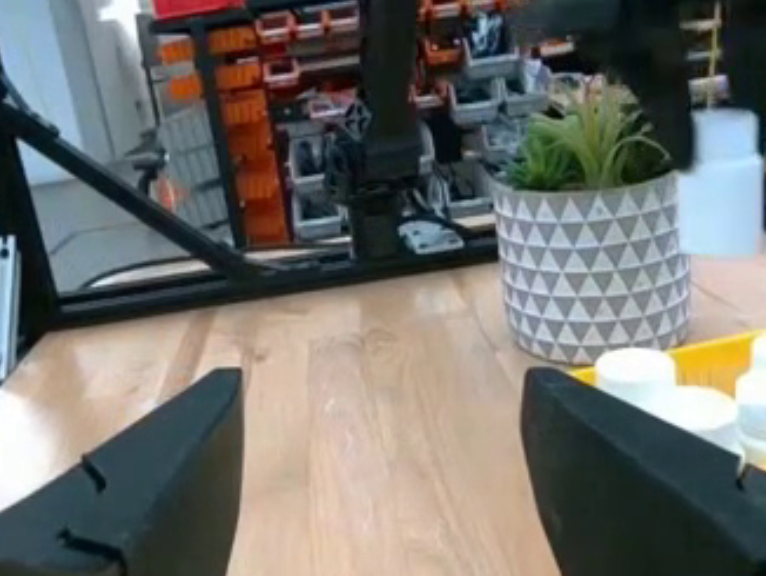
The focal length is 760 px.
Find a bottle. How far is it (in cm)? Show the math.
Pixel: (722, 179)
Endpoints: (720, 109), (720, 255)
Size in pixels = 255 − 109 = 146 px
Actual size ≈ 7.6 cm
Depth = focal length × actual size / size in pixels = 760 × 7.6 / 146 = 39.6 cm
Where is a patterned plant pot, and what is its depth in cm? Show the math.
Pixel: (593, 262)
Endpoints: (503, 276), (688, 265)
Size in pixels = √((688 − 503)² + (276 − 265)²) = 185 px
Actual size ≈ 12.4 cm
Depth = focal length × actual size / size in pixels = 760 × 12.4 / 185 = 50.9 cm
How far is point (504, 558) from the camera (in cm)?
35.8
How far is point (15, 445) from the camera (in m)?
0.559
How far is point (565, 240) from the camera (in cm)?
50.4
